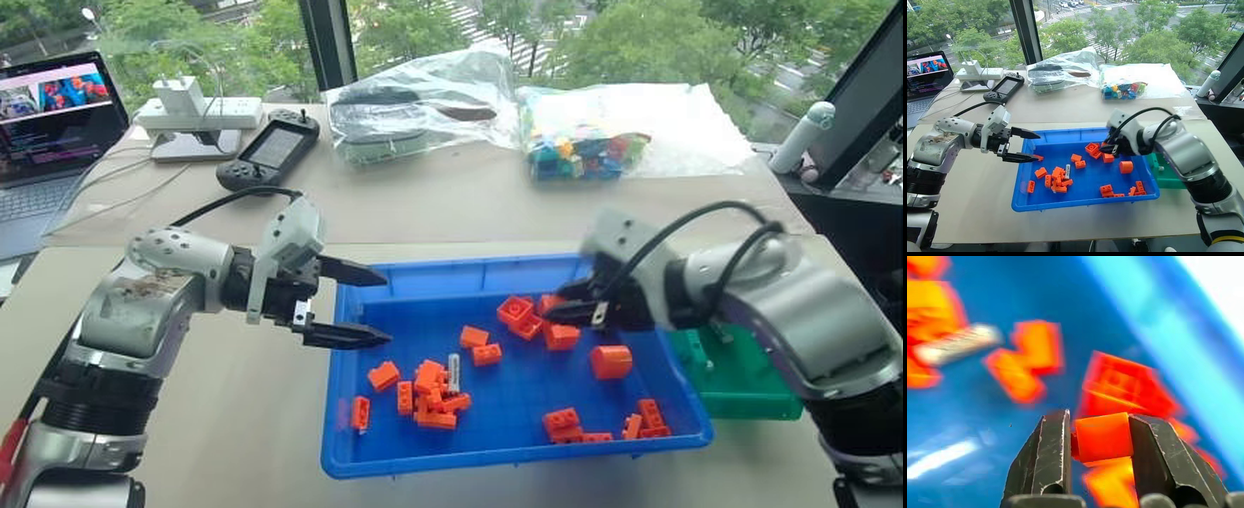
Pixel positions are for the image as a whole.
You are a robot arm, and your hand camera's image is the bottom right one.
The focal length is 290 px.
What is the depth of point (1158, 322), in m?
0.183
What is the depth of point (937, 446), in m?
0.169
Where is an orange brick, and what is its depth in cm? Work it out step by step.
Pixel: (1103, 435)
Opposite edges: (1077, 441), (1130, 434)
Apparent size = √((1130 - 1077)² + (441 - 434)²) = 53 px
Real size ≈ 1.9 cm
Distance from the camera = focal length · real size / apparent size = 290 · 1.9 / 53 = 10.4 cm
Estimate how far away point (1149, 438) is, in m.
0.084
